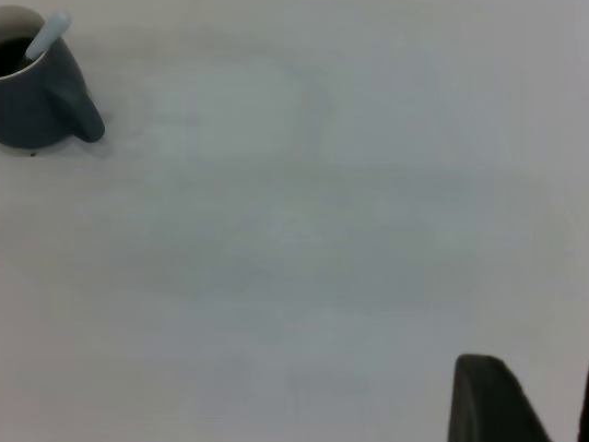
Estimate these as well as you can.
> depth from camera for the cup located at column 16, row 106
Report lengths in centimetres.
50.5
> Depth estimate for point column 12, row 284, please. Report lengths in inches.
19.7
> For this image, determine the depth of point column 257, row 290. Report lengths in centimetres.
50.6
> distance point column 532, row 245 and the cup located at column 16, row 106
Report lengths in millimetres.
416
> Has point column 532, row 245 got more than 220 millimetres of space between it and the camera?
yes
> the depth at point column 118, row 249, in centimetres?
51.8
